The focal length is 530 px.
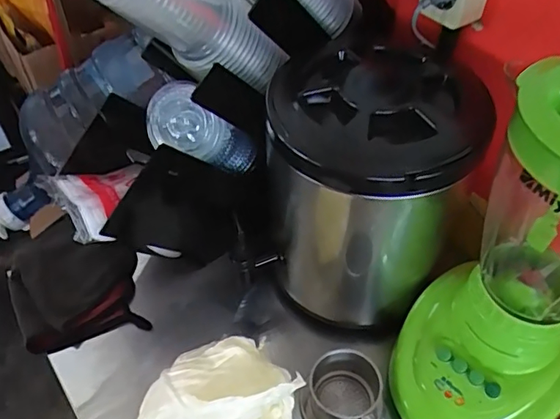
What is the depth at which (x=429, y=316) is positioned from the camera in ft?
1.880

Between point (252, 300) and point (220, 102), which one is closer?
point (220, 102)

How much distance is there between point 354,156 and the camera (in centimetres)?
46.0

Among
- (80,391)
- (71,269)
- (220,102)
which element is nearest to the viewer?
(220,102)

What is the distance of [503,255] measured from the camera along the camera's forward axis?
0.478 meters

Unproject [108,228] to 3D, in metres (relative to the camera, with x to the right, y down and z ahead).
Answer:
(-0.177, 0.019, 0.545)

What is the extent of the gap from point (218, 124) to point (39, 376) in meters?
1.136

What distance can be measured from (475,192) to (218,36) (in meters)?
0.304

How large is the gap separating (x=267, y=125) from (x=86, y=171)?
9.45 inches

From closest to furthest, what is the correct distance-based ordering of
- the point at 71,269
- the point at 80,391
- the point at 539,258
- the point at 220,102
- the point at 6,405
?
the point at 539,258
the point at 220,102
the point at 80,391
the point at 71,269
the point at 6,405

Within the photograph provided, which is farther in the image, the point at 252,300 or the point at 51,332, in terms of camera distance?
the point at 252,300

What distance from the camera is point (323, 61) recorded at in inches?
21.87

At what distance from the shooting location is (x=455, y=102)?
500mm

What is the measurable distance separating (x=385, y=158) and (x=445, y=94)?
0.108 meters

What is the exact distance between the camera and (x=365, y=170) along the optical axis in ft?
1.510

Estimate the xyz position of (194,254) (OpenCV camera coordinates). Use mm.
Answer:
(-119, 63, 732)

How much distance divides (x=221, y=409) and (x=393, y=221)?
0.259 m

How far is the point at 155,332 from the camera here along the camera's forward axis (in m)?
0.658

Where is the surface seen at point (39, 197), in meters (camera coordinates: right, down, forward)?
(-0.407, -0.020, 0.892)

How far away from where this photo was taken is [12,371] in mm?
1428

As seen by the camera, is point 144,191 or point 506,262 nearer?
point 506,262

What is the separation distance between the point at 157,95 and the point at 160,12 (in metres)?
0.135

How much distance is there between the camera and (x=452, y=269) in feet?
1.942
